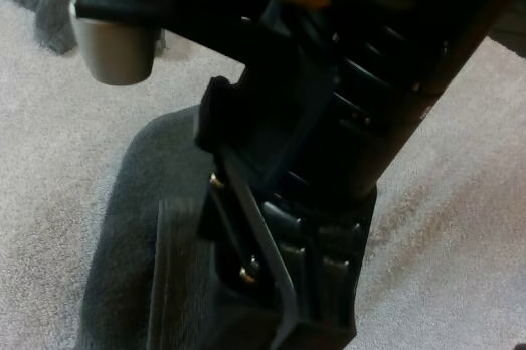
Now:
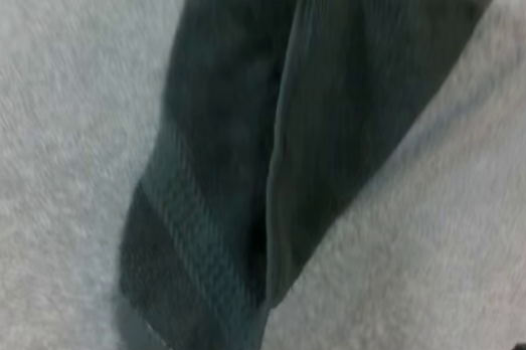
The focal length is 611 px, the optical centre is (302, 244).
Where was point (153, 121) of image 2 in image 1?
[71, 334]
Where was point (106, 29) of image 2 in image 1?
[33, 260]
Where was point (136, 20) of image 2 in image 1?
[59, 251]
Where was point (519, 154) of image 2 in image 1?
[382, 337]
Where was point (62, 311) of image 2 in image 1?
out of view
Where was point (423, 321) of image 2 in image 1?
out of view
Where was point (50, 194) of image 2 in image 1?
out of view
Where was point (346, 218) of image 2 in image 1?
out of view
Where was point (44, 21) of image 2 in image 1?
out of view
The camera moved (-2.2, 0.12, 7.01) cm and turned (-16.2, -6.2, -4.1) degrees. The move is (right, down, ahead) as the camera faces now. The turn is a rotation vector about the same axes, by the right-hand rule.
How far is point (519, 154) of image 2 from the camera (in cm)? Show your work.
Same point in image 1: (382, 337)
Lens distortion: small
With the camera's turn undone = (382, 337) rotated by (16.2, 6.2, 4.1) degrees = (450, 171)
Parallax in x = 450 − 519 = -69 px
Pixels from centre = 450 − 302 = 148 px
Depth = (focal length × move right − pixels from centre × move ahead) / parallax = (611 × (-2.2) − 148 × 7.01) / (-69) = (-1344.2 − 1037.48) / (-69) = -2381.68 / (-69) = 34.5 cm
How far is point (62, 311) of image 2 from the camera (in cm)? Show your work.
Same point in image 1: out of view, so can't triangulate
Depth by eye ≈ 29.0 cm
